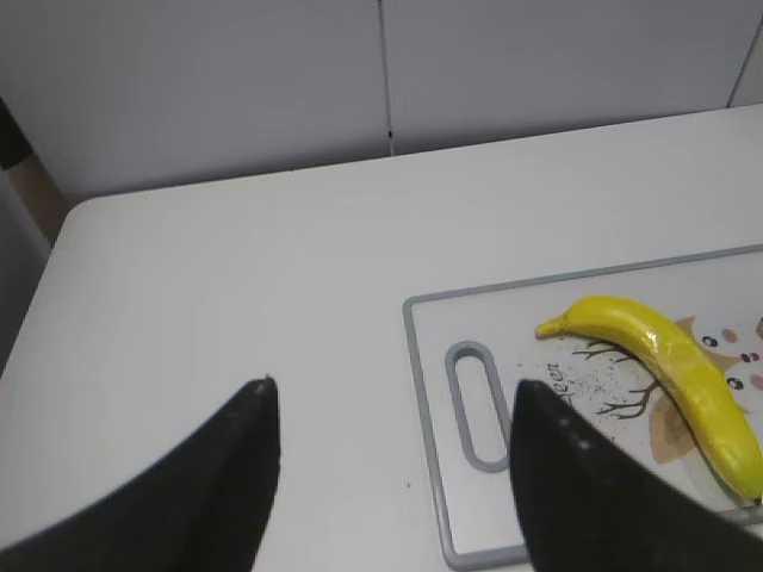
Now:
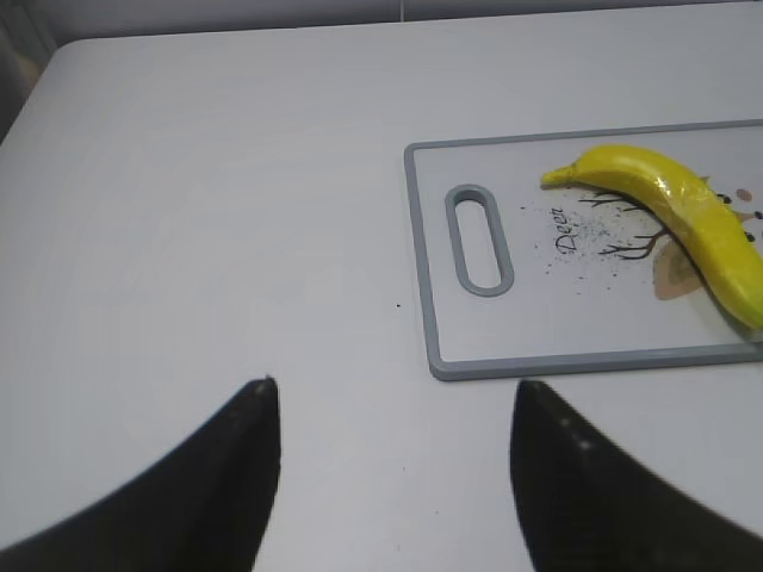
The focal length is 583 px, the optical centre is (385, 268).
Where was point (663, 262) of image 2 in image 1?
[658, 419]
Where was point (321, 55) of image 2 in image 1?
[318, 200]
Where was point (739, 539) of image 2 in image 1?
on the gripper
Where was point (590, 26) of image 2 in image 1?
[570, 149]
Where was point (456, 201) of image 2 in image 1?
[455, 360]
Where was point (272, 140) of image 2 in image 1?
[278, 300]
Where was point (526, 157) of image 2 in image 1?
[519, 306]
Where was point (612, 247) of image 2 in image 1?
[608, 405]
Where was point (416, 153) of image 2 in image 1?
[414, 307]
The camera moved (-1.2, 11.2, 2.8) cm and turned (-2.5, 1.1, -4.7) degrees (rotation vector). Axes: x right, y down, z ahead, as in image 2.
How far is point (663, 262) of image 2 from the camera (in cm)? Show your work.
In image 1: (658, 419)
Lens distortion: small
Corrected for the turn = (658, 419) rotated by (2.5, -1.1, 4.7) degrees = (630, 412)
Parallax in y = 412 − 262 = 150 px
Pixels from centre = 412 − 268 = 144 px
Depth = (focal length × move down − pixels from centre × move ahead) / parallax = (583 × 11.2 − 144 × 2.8) / 150 = (6529.6 − 403.2) / 150 = 6126.4 / 150 = 40.8 cm
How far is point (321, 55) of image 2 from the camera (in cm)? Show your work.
In image 1: (318, 200)
Lens distortion: small
Corrected for the turn = (318, 200) rotated by (2.5, -1.1, 4.7) degrees = (313, 168)
Parallax in y = 168 − 55 = 113 px
Pixels from centre = 168 − 268 = -100 px
Depth = (focal length × move down − pixels from centre × move ahead) / parallax = (583 × 11.2 − (-100) × 2.8) / 113 = (6529.6 − (-280)) / 113 = 6809.6 / 113 = 60.3 cm
